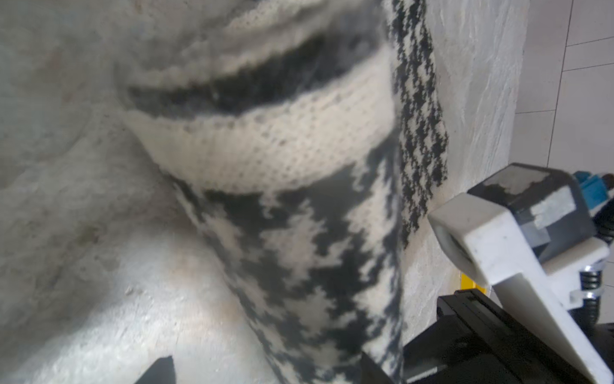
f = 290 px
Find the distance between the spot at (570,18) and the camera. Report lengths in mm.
About 592 mm.

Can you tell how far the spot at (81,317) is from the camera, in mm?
About 92 mm.

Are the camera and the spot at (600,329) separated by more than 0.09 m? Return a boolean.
True

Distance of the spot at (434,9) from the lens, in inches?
About 10.6 in.

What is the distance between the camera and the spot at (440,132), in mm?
About 310 mm.

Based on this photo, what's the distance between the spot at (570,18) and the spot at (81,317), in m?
About 0.811 m.

